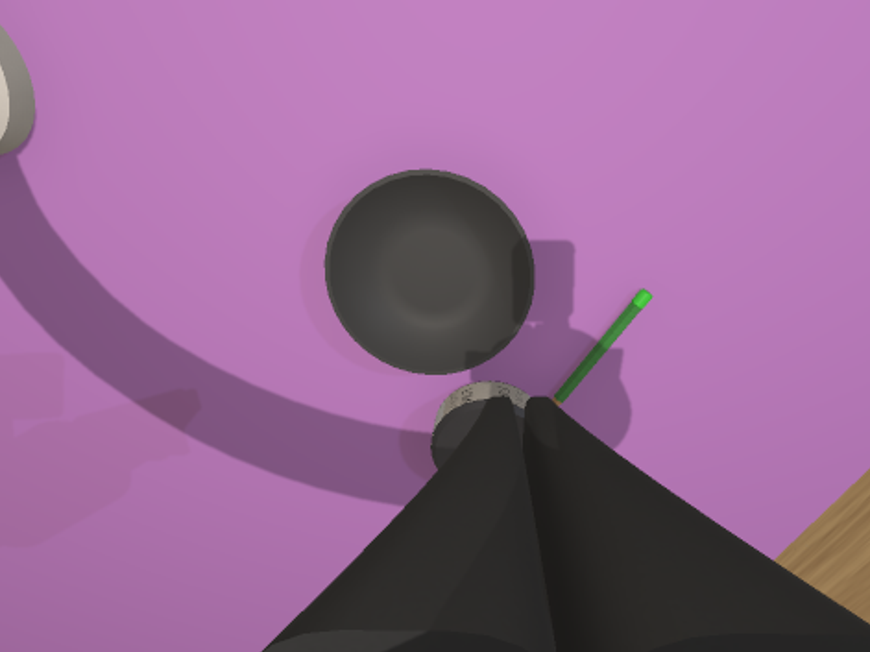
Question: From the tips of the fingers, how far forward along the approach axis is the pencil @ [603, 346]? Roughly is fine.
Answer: Approx. 22 cm

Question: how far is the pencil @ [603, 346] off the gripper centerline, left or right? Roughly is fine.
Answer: 8 cm to the right

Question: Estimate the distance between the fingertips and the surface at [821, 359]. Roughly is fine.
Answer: Approx. 33 cm

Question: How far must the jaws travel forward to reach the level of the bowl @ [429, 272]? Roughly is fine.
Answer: Approx. 23 cm

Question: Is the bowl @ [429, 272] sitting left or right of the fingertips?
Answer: Left

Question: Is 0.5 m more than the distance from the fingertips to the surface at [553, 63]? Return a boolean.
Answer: True

